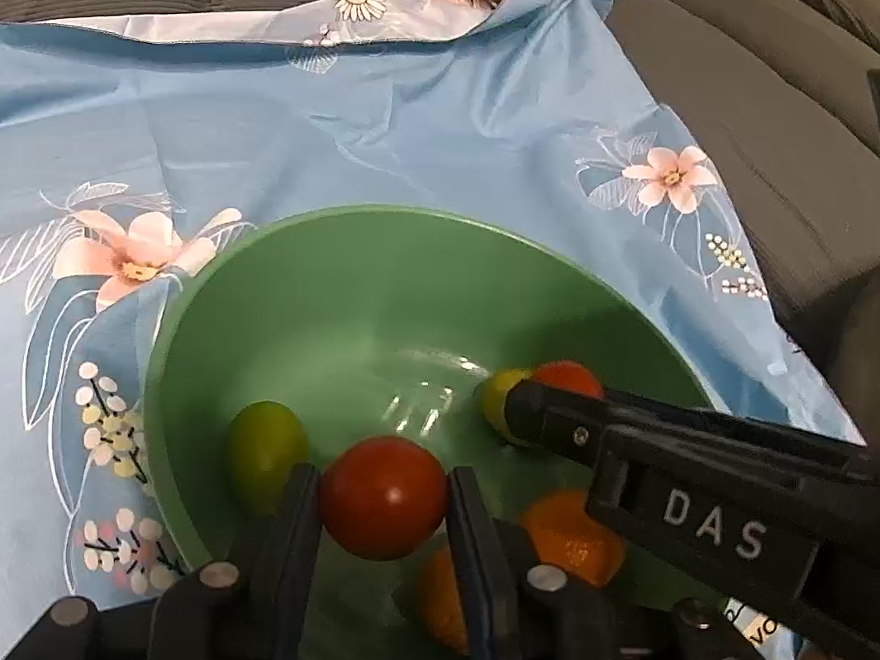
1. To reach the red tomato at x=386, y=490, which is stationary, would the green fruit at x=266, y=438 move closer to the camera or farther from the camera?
closer
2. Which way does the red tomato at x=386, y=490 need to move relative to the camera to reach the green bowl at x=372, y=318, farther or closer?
farther
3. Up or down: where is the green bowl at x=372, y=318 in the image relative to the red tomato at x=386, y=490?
up
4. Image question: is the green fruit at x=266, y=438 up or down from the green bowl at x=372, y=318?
down
